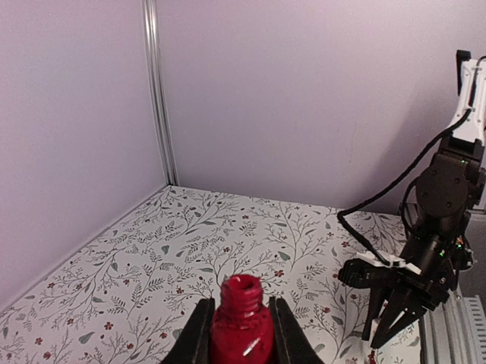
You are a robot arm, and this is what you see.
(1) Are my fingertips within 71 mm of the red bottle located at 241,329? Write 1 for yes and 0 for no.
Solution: 1
